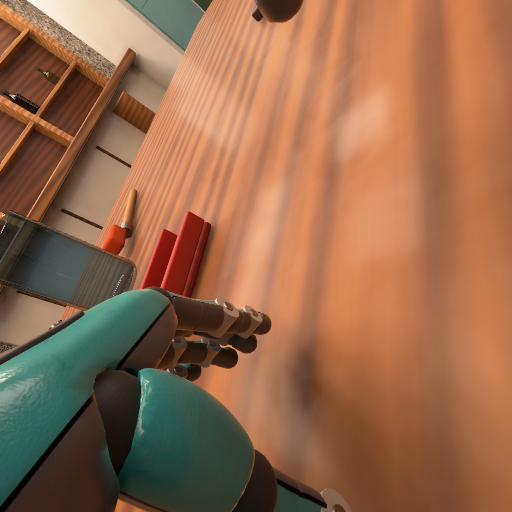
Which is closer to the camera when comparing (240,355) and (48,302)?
(240,355)

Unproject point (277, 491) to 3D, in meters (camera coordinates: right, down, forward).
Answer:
(0.004, 0.046, 0.061)

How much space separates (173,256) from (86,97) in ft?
11.812

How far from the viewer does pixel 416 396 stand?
97 millimetres

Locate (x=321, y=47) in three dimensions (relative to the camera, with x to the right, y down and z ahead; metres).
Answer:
(0.054, -0.173, 0.261)

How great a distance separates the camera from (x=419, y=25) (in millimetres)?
173

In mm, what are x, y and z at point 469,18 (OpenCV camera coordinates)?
(100, -111, 146)

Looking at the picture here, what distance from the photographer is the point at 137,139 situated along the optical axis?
8.805 ft

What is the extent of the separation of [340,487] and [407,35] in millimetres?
222

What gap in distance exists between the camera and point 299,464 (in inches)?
4.63

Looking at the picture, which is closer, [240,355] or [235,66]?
[240,355]

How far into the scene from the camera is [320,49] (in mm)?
261

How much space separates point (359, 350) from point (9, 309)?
232.7cm

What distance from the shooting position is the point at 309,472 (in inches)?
4.46

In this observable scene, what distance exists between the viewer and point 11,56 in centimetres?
271.6

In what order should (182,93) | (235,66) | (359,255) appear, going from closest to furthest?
(359,255) < (235,66) < (182,93)

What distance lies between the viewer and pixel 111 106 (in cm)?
260.2

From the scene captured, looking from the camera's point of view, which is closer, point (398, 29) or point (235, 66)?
point (398, 29)

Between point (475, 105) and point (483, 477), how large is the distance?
0.127 metres

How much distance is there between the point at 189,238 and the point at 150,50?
3.089 meters

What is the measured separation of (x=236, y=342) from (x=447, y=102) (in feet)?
0.452

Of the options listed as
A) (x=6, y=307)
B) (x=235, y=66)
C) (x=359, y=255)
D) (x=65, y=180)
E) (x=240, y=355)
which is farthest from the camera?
(x=65, y=180)

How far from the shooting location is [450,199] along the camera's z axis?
0.116 metres
